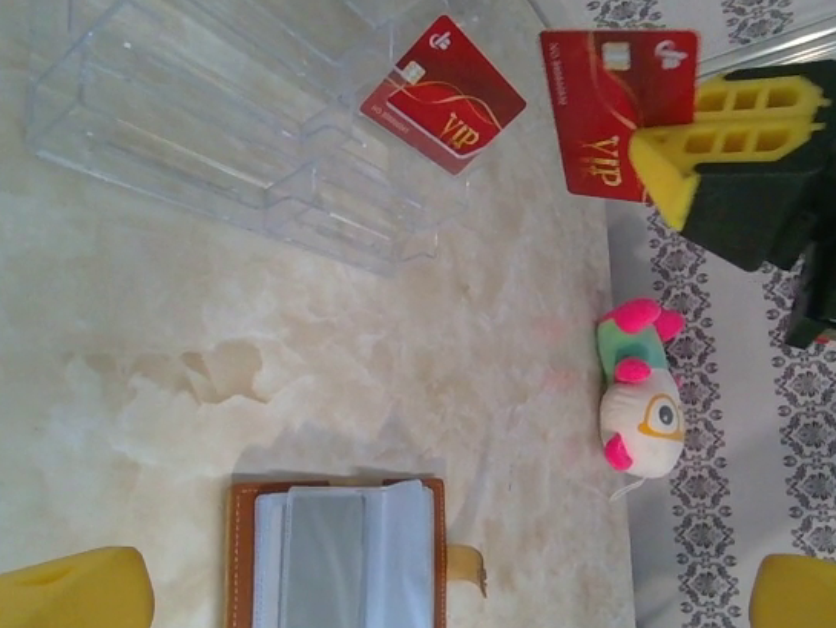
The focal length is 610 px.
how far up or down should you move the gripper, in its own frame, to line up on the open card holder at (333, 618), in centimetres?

Down: 15.0 cm.

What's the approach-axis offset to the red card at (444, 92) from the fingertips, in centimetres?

Roughly 24.0 cm.

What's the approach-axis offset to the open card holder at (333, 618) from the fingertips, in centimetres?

Roughly 12.3 cm.

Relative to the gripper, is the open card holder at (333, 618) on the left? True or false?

True.

